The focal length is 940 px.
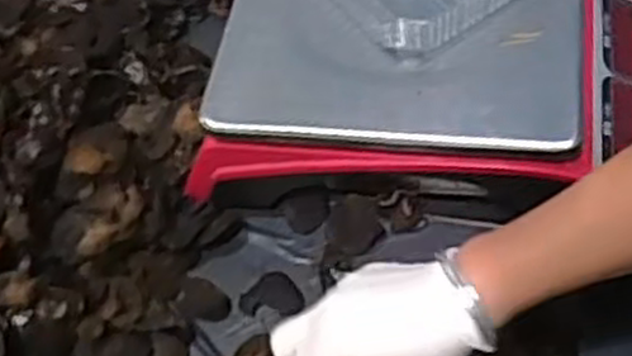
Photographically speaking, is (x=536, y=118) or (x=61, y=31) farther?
(x=61, y=31)

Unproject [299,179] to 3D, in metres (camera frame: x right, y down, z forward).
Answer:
(-0.009, 0.001, 0.587)

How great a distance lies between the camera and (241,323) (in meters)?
0.597

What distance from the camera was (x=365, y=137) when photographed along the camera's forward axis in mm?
537

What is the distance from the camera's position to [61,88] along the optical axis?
2.031ft

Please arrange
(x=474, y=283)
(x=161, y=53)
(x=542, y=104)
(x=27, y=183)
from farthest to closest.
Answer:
(x=161, y=53) > (x=27, y=183) > (x=542, y=104) > (x=474, y=283)

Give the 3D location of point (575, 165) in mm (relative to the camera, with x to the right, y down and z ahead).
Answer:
(148, -7, 522)

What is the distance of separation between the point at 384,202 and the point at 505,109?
113 millimetres

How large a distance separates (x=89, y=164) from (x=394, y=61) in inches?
7.94

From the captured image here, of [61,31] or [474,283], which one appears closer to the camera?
[474,283]

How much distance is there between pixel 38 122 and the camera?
24.32 inches

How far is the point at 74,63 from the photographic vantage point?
678 mm

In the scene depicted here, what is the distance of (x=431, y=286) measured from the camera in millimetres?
487

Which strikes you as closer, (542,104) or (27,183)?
(542,104)

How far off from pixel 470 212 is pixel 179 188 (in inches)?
7.41

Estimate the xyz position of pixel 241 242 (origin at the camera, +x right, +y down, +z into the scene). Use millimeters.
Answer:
(-47, 42, 630)

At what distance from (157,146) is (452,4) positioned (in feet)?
0.699

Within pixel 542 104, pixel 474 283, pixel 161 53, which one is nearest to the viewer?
pixel 474 283

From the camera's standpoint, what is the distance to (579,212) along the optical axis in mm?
459

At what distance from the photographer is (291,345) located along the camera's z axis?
20.83 inches

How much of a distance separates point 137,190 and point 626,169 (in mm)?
301

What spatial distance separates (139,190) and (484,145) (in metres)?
0.218

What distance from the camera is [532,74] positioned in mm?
536
